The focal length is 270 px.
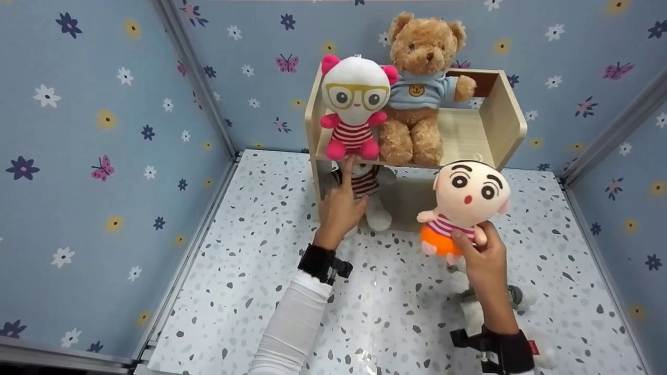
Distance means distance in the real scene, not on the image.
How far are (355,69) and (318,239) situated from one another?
31.3 centimetres

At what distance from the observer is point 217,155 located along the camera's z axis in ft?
3.22

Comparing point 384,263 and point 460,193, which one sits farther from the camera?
point 384,263

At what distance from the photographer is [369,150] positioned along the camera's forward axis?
1.864 ft

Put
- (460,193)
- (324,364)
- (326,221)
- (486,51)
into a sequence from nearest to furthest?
(460,193) → (326,221) → (324,364) → (486,51)

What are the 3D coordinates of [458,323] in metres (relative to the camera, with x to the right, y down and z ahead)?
(0.284, 0.321, 0.664)

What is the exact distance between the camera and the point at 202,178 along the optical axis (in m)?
0.91

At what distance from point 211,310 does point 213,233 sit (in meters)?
0.23

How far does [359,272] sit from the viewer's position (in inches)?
29.36

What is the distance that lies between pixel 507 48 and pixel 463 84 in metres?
0.25

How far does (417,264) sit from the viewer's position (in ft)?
2.47

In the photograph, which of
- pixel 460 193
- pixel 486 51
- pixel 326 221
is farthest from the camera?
pixel 486 51

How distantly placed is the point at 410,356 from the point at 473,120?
1.874 ft

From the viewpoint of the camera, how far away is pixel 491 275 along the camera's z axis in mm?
435

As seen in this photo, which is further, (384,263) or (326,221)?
(384,263)

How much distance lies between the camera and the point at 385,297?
70.3cm

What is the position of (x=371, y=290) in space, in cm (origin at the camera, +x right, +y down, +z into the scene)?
(7.8, 26.0, 71.2)

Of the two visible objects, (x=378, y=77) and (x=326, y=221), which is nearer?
(x=378, y=77)

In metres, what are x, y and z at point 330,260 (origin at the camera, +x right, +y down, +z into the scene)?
(-0.020, 0.129, 0.506)

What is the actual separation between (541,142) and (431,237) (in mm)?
642

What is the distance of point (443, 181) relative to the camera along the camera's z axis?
46.0 centimetres

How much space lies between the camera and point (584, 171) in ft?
2.92

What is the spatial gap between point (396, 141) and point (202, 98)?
25.53 inches
